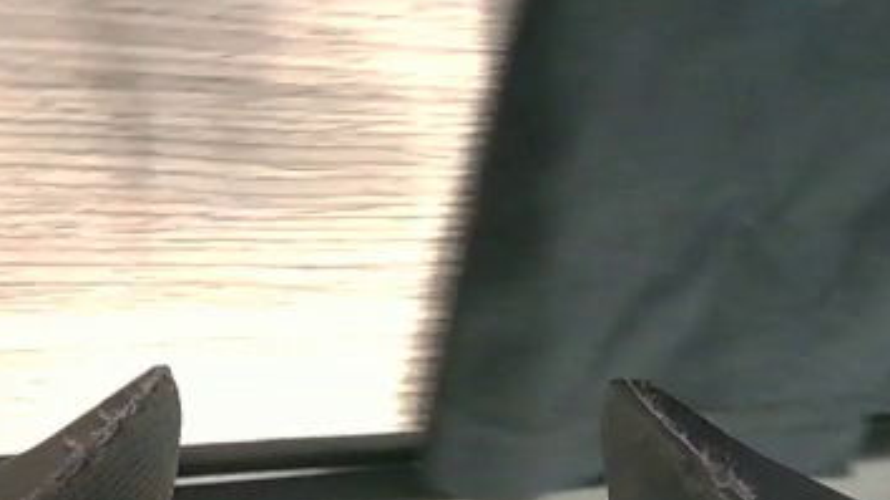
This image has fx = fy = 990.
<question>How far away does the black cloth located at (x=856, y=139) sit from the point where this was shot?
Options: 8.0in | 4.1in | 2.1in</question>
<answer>8.0in</answer>
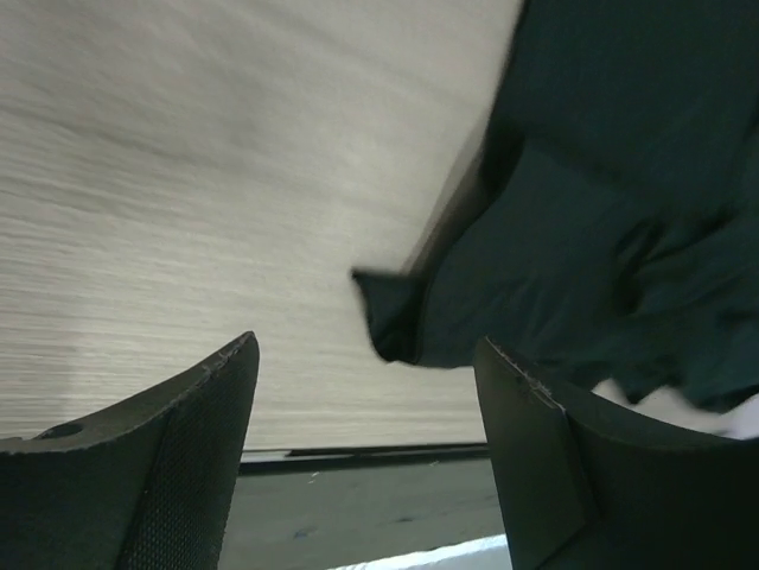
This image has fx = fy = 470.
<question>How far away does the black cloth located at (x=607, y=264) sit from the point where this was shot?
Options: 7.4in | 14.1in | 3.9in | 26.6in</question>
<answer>14.1in</answer>
